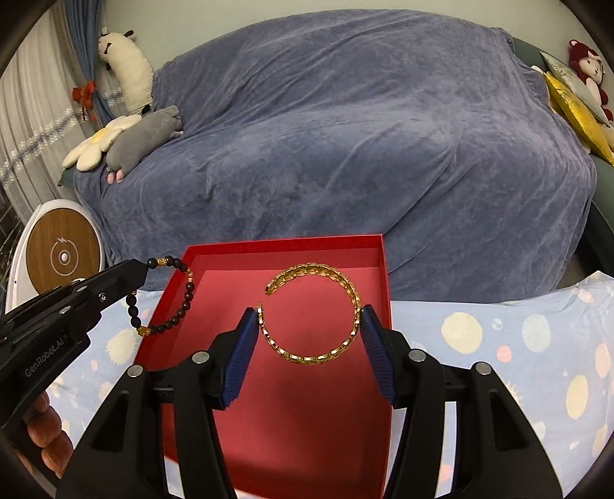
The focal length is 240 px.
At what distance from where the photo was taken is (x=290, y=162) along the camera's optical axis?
57.2 centimetres

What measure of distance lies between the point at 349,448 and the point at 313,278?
184mm

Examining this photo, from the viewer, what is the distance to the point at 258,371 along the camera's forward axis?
8.05 inches

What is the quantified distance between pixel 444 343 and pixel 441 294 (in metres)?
0.53

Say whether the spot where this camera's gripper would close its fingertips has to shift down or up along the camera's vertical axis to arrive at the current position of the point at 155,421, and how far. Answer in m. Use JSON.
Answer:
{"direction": "down", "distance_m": 0.018}

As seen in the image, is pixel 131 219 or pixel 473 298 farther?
pixel 131 219

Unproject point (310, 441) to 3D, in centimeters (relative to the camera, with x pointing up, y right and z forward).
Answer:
(-16.0, 0.3, 14.8)

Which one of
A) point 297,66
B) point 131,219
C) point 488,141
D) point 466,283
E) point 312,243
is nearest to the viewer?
point 312,243

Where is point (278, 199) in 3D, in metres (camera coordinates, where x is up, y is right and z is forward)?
(0.134, -0.078, 0.621)

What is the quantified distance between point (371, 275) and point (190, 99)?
1.29 metres

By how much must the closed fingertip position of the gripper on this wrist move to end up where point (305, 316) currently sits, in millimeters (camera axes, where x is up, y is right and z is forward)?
(-33, -3, 108)

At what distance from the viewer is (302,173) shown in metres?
0.58

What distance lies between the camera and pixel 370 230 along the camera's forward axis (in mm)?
605

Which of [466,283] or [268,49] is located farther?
[268,49]

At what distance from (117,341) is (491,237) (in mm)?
865

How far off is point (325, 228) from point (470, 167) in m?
0.43

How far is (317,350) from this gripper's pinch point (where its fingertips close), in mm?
98

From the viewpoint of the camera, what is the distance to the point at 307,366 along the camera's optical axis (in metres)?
0.20

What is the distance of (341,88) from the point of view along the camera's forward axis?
0.72 metres

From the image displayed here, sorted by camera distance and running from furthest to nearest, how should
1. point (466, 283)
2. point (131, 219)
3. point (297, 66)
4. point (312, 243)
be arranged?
point (131, 219) > point (297, 66) > point (466, 283) > point (312, 243)

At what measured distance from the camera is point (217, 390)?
6.1cm

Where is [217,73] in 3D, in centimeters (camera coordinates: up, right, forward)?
(88.6, -45.2, 88.4)

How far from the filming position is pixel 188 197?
0.67 metres

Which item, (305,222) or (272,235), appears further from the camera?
(272,235)

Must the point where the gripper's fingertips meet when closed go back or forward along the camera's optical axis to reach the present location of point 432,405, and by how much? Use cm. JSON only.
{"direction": "back", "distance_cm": 8.2}

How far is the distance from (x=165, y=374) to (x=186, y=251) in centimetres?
23.6

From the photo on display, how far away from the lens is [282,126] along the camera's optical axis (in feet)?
2.16
